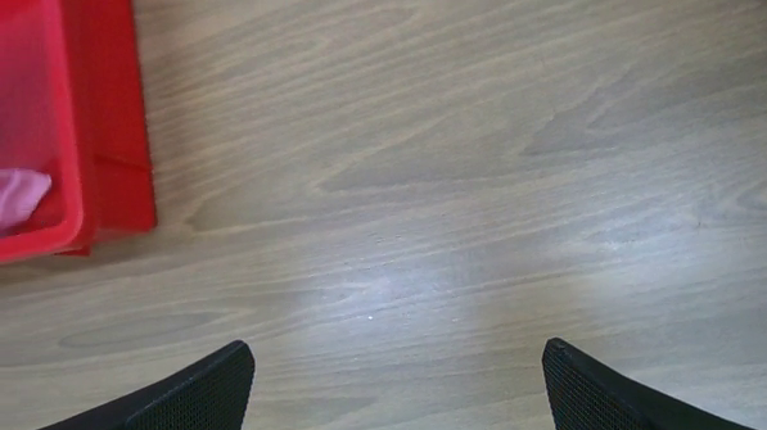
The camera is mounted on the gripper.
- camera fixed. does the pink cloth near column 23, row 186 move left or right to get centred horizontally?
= right
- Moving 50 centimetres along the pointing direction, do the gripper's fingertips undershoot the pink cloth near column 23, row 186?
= no
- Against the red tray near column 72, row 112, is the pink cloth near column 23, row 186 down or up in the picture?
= down
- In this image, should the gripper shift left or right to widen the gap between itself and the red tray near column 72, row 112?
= right
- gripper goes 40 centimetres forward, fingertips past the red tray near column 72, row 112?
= yes
